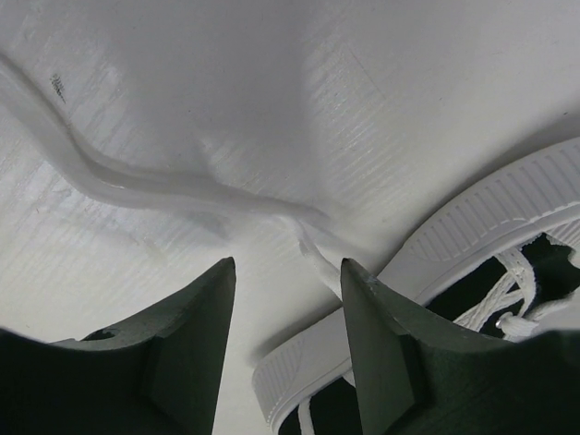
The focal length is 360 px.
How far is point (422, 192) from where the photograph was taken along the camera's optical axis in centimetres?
16.1

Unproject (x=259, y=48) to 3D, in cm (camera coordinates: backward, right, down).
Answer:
(-10.2, -0.9, -4.8)

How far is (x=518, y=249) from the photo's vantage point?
143 millimetres

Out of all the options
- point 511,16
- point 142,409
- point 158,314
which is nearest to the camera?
point 142,409

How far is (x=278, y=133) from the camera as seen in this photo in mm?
124

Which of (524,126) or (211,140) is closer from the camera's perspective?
(211,140)

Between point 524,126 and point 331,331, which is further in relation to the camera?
point 331,331

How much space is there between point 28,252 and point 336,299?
0.15 m

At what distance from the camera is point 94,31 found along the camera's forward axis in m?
0.09

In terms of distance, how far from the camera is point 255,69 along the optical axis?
10.7cm

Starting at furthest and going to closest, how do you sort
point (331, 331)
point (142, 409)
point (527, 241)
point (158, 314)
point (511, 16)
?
point (331, 331), point (527, 241), point (511, 16), point (158, 314), point (142, 409)

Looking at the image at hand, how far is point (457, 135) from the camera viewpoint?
0.14 meters

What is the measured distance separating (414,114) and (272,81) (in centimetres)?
5.3

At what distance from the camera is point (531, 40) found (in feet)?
0.39

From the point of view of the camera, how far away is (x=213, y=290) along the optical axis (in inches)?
4.25

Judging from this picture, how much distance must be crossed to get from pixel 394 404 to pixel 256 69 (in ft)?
0.31

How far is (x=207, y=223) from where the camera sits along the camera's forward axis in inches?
5.80

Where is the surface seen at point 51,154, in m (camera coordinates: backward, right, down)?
(-0.112, -0.075, -0.020)

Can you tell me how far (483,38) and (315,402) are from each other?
18.3cm

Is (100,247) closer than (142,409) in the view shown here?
No

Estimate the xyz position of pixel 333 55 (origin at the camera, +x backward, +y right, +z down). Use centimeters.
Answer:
(-10.8, 1.3, -4.8)

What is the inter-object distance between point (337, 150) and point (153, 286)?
0.348 ft

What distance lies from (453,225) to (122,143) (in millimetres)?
137
